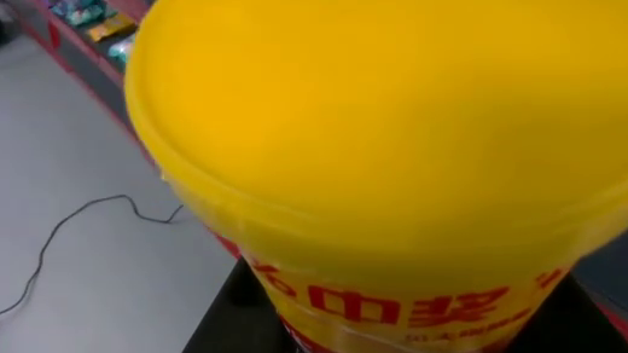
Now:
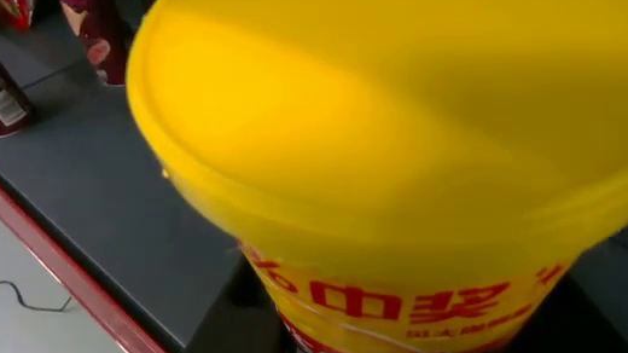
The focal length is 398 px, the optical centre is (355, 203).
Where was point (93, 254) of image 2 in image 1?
hidden
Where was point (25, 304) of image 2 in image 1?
[140, 214]
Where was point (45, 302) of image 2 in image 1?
[156, 213]
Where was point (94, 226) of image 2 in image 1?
hidden
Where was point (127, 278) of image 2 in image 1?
hidden
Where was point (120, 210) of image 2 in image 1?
hidden
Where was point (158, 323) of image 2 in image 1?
hidden
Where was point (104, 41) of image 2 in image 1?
out of view
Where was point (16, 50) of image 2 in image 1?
out of view
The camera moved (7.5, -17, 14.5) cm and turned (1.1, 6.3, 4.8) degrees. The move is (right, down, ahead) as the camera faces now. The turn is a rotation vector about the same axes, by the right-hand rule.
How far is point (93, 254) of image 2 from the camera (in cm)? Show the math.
In image 1: hidden, so can't triangulate
Depth ≈ 33.9 cm
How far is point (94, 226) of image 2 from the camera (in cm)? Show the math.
In image 1: hidden, so can't triangulate
Depth ≈ 35.9 cm
